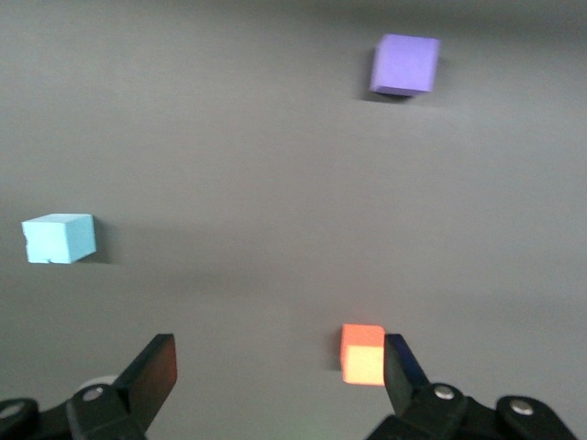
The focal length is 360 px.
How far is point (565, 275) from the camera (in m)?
0.543
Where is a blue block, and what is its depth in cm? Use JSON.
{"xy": [61, 238], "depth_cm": 49.0}
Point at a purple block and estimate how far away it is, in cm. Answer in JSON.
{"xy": [406, 60], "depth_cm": 43.0}
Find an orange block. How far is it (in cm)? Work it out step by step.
Pixel: (361, 344)
Edges: (362, 384), (363, 324)
Span in the image = √((363 − 362)² + (384 − 324)²) = 60 px
Actual span ≈ 8.7 cm
Depth = focal length × actual span ÷ span in the image = 360 × 8.7 ÷ 60 = 52.2 cm
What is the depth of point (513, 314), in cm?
55.9
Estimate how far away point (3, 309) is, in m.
0.584
